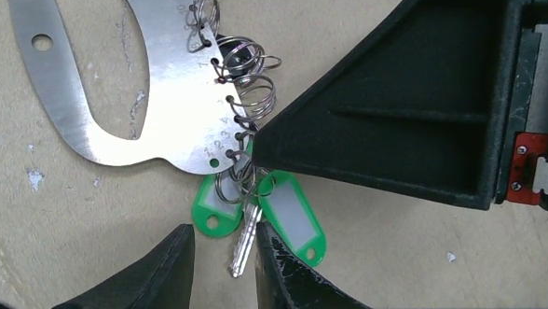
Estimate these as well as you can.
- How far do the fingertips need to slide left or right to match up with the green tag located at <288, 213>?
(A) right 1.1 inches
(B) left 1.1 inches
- A
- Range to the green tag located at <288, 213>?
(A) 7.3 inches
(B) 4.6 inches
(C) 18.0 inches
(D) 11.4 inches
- A
